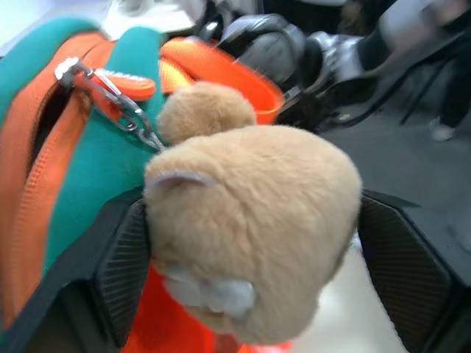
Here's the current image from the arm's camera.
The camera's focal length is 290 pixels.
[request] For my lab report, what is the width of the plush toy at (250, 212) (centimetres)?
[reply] Around 6.3 cm.
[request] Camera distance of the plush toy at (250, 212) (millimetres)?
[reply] Around 71 mm.
